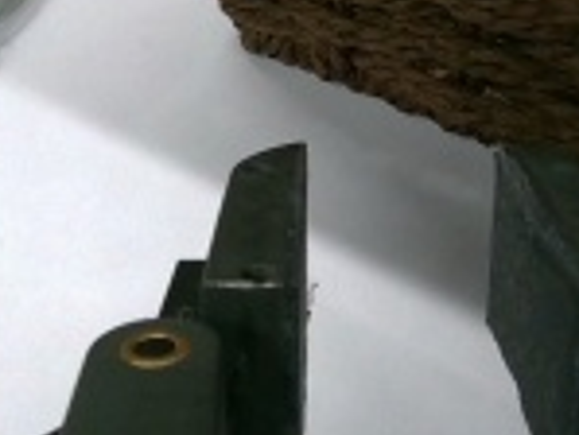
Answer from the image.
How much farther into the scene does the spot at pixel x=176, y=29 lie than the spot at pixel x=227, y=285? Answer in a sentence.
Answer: The range offset of the spot at pixel x=176, y=29 beyond the spot at pixel x=227, y=285 is 12.0 cm.
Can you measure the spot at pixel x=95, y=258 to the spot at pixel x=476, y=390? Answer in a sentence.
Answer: The estimated distance from the spot at pixel x=476, y=390 to the spot at pixel x=95, y=258 is 7.4 cm.
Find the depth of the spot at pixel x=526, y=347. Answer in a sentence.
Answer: The z-distance from the camera to the spot at pixel x=526, y=347 is 8.8 cm.
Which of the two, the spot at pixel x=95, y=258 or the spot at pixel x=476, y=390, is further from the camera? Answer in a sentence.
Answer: Given the spot at pixel x=95, y=258 and the spot at pixel x=476, y=390, the farther one from the lens is the spot at pixel x=95, y=258.
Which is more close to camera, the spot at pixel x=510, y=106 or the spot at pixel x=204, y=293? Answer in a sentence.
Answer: Between the spot at pixel x=510, y=106 and the spot at pixel x=204, y=293, the lens is nearest to the spot at pixel x=204, y=293.
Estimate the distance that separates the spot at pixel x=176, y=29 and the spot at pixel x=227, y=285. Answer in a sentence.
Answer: distance from the spot at pixel x=176, y=29 to the spot at pixel x=227, y=285 is roughly 13.1 cm
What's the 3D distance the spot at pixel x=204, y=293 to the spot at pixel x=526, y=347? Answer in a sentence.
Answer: From the spot at pixel x=204, y=293 to the spot at pixel x=526, y=347 it is 3.6 cm.
